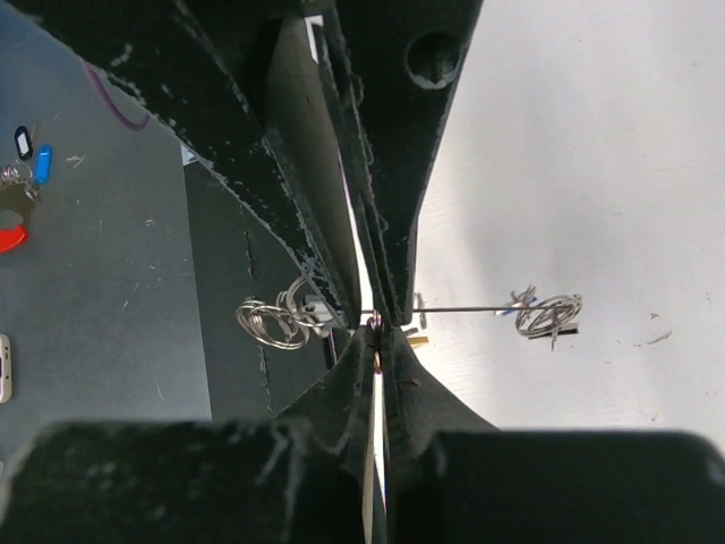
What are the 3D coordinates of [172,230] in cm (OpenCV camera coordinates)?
(-19.6, -4.3, 51.6)

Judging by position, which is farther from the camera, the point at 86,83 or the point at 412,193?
the point at 86,83

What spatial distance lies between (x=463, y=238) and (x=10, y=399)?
1.835ft

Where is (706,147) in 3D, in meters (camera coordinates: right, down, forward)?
(0.246, -0.089, 0.336)

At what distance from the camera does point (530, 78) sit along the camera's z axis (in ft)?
1.28

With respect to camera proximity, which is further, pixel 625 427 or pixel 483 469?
pixel 625 427

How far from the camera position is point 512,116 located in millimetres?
392

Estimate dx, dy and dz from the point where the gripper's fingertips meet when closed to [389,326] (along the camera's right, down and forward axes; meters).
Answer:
(0.002, -0.004, -0.018)

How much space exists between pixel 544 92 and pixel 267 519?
416 millimetres

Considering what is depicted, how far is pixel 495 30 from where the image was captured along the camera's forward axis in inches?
15.91

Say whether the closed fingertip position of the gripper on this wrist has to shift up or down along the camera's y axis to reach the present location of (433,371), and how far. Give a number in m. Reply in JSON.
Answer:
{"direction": "down", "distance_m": 0.062}

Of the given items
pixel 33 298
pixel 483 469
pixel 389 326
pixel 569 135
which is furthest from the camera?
pixel 33 298

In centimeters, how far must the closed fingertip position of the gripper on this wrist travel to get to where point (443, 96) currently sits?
9.0

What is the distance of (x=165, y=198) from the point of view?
524 millimetres

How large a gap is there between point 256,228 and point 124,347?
0.20 metres

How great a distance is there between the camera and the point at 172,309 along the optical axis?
1.660ft

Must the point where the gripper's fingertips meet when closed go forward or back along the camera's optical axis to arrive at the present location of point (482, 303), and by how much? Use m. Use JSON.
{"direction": "forward", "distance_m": 0.236}

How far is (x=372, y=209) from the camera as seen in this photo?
0.09m

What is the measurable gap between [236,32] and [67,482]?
2.34 inches

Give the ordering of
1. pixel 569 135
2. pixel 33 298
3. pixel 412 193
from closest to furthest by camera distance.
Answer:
pixel 412 193, pixel 569 135, pixel 33 298

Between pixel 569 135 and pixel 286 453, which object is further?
pixel 569 135

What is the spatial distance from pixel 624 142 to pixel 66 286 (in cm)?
58.6

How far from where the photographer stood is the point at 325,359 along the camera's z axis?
436 millimetres

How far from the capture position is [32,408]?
57.1 cm

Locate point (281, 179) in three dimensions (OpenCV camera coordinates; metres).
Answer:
(-0.014, -0.016, 0.087)

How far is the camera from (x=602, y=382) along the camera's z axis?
1.138 feet

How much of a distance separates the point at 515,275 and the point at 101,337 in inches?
17.34
